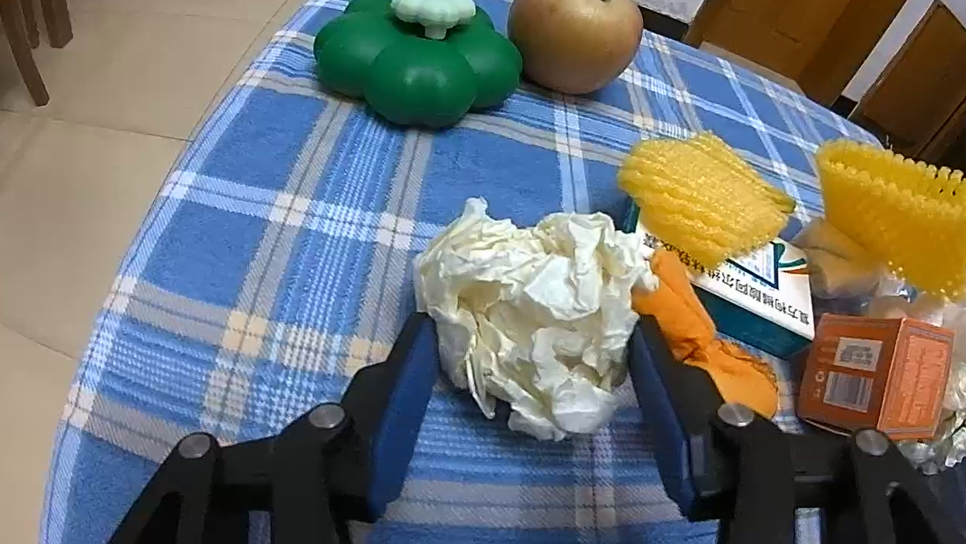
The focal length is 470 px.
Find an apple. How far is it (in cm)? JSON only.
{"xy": [575, 41], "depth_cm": 21.1}
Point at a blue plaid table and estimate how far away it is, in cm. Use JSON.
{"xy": [290, 226], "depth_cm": 14.0}
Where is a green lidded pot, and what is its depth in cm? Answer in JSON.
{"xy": [417, 65], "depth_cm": 17.9}
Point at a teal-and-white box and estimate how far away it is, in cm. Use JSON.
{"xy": [748, 288], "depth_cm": 16.6}
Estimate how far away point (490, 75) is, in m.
0.202
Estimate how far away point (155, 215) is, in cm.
12.1
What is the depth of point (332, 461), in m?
0.065
